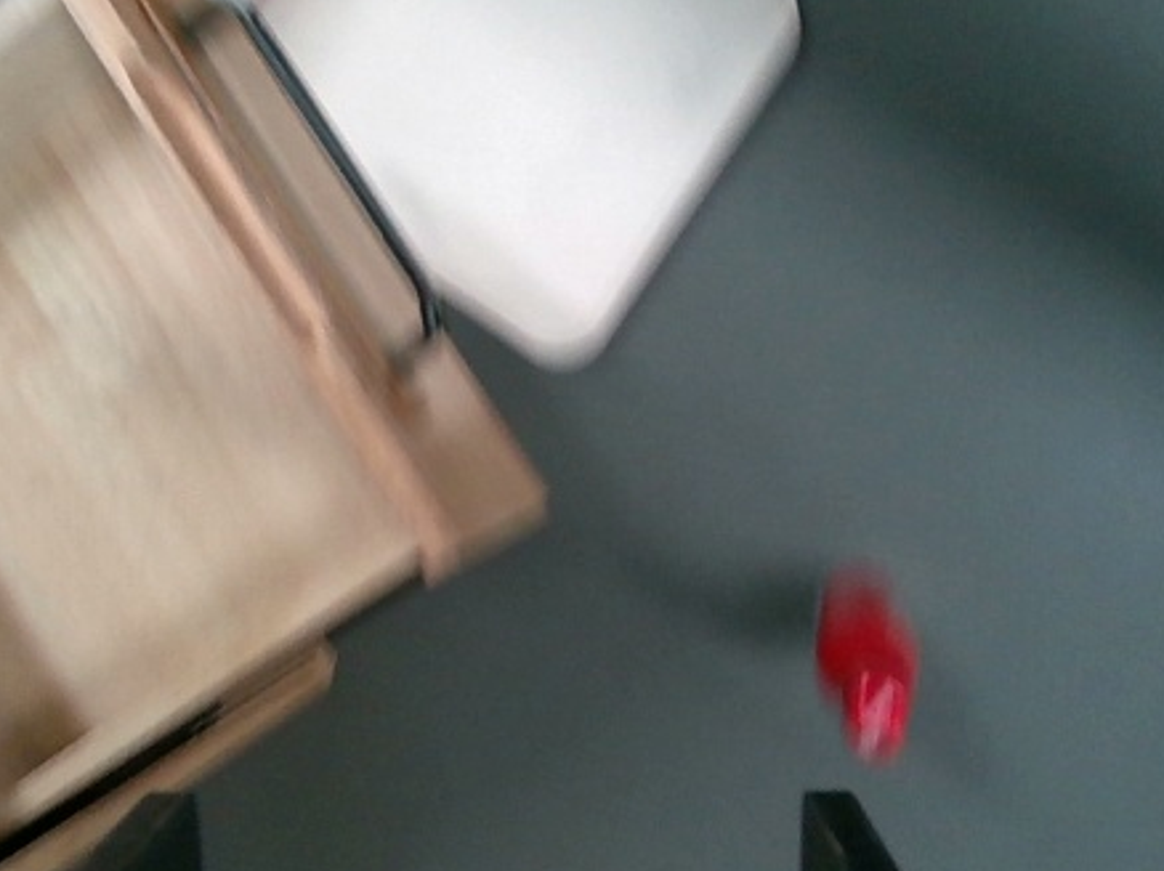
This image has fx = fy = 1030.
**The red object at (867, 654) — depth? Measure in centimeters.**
About 53.2 centimeters

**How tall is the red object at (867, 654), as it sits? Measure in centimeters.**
About 14.5 centimeters

